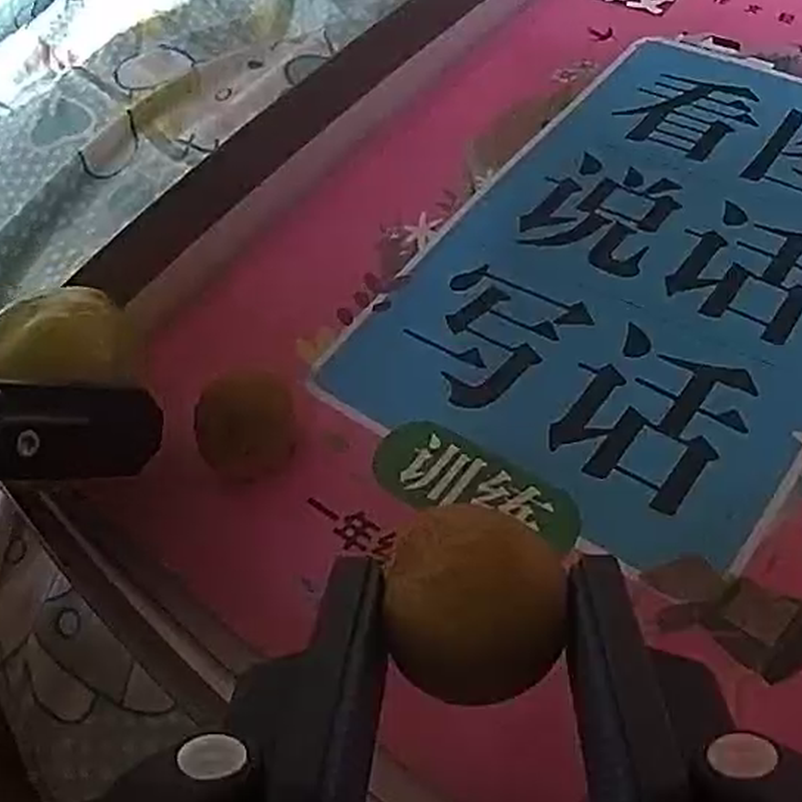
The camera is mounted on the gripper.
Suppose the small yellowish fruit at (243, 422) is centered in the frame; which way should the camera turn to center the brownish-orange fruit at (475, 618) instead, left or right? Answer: right
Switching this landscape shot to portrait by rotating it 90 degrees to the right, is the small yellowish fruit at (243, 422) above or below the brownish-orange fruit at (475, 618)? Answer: above
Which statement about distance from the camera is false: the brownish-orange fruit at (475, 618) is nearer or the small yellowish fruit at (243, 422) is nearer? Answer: the small yellowish fruit is nearer
